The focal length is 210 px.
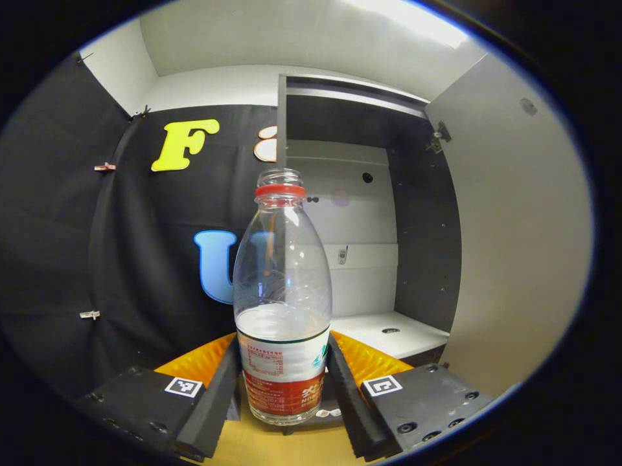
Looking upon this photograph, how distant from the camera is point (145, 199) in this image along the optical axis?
62.2 cm

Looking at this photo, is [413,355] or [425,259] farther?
[425,259]

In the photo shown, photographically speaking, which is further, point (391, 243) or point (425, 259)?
point (391, 243)

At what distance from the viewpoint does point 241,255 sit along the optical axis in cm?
11.2

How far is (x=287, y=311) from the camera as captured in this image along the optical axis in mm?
99

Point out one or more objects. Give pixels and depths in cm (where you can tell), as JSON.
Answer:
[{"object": "bottle", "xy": [283, 304], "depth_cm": 10.0}, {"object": "cabinet", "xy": [361, 226], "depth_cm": 58.3}, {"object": "wooden counter", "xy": [264, 446]}]

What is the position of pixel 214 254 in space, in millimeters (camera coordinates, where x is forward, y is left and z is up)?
(664, 334, -87)

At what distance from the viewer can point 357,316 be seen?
549 mm

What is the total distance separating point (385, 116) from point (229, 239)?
0.651m

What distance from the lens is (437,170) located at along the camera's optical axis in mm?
405

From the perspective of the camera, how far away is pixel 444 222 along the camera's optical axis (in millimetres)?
397

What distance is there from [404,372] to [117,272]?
946 millimetres

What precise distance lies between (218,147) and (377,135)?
0.620m

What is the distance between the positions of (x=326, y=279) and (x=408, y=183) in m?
0.536

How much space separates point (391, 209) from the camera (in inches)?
24.05

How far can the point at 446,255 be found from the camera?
0.388 m

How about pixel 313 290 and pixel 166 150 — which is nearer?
pixel 313 290

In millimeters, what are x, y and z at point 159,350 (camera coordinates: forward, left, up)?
(545, 596, -558)
